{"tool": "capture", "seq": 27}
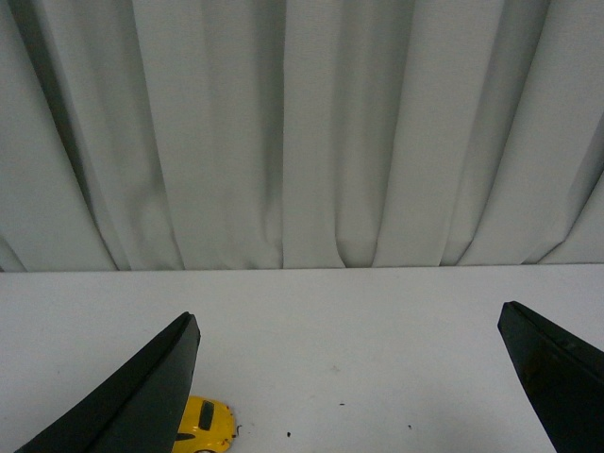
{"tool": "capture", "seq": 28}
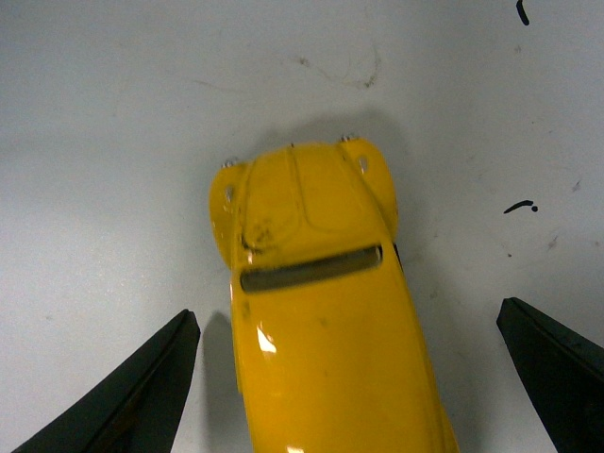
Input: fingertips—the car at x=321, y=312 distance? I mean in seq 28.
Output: approx. 2.3 cm
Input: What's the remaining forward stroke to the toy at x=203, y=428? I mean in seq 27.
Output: approx. 11.2 cm
